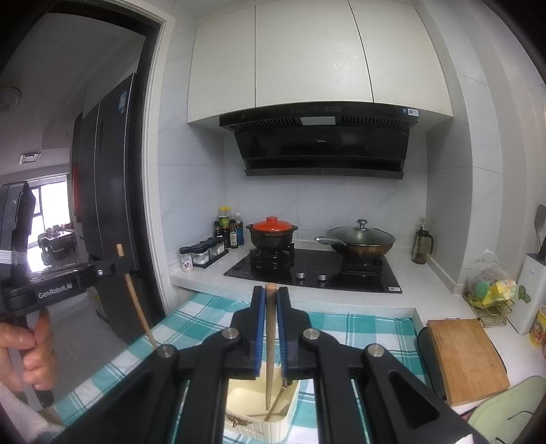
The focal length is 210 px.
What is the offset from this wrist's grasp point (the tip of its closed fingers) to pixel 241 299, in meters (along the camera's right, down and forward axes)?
(-0.108, 0.204, 0.640)

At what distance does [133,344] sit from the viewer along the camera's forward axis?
489 millimetres

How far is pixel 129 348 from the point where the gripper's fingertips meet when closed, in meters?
0.626

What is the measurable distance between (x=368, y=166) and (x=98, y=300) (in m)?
2.244

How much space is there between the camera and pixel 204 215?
112.7 cm

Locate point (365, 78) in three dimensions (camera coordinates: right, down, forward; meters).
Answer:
(0.382, -0.622, 0.588)

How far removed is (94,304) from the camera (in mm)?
1473

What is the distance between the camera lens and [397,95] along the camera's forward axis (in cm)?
56.6

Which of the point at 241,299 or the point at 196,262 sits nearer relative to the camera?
the point at 241,299

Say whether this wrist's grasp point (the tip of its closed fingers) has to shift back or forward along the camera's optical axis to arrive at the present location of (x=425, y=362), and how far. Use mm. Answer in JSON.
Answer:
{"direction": "forward", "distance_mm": 238}

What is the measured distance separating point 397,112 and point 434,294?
71.7cm

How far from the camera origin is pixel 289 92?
70.3 centimetres

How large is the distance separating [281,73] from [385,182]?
0.768 m

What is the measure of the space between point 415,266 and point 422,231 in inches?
7.52

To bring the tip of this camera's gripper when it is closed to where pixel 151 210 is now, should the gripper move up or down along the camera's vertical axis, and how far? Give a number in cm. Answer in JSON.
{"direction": "up", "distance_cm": 14.1}

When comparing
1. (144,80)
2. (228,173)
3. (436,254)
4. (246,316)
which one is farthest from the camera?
(228,173)

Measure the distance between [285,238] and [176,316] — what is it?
569 millimetres

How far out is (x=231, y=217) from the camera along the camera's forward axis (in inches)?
51.10

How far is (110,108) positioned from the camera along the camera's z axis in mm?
739

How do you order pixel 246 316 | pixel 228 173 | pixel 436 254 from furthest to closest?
pixel 228 173, pixel 436 254, pixel 246 316

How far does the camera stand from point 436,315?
485 mm

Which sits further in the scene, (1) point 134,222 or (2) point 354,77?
(1) point 134,222

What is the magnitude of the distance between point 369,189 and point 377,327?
0.751 meters

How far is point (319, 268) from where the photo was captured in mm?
927

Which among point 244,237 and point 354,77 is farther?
point 244,237

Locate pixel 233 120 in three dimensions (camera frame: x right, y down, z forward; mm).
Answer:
(-158, -511, 819)

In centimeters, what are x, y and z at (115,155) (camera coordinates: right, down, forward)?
(-76.3, -40.1, 77.8)
